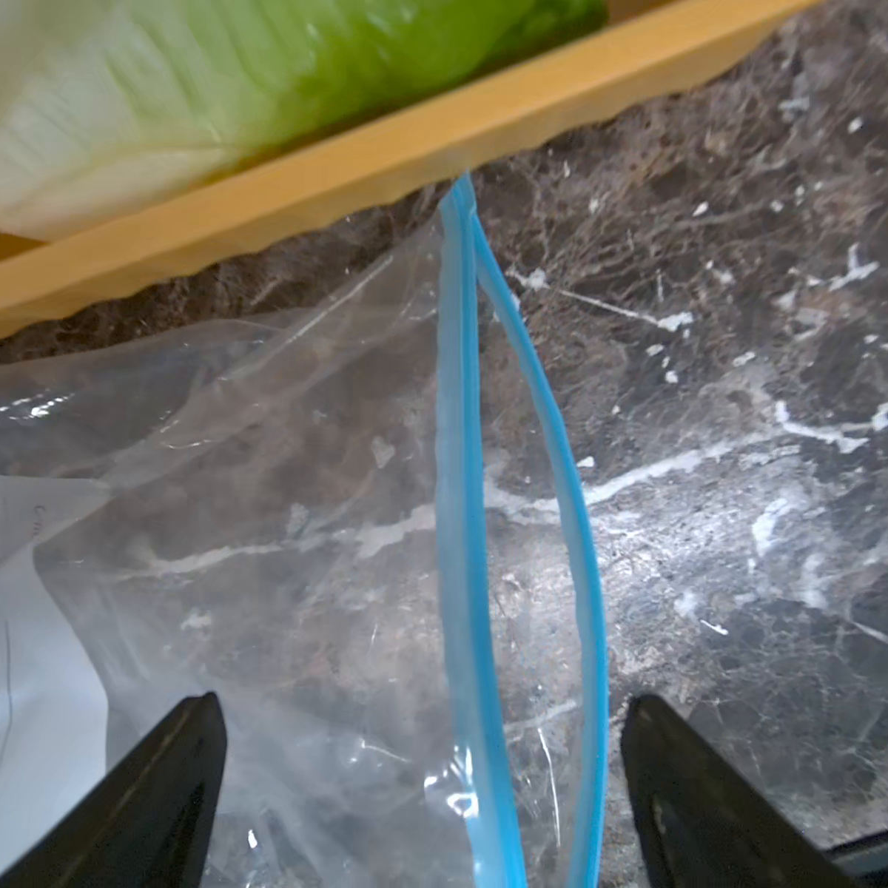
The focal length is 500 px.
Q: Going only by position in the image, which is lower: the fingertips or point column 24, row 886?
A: Point column 24, row 886 is lower in the image.
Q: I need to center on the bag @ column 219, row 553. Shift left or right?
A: Left for the bag @ column 219, row 553.
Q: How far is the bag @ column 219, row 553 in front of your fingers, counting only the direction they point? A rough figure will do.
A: 8 cm forward.
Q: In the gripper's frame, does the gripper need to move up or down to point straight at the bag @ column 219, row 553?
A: Go down.
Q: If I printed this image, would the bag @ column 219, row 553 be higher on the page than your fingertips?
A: Yes.
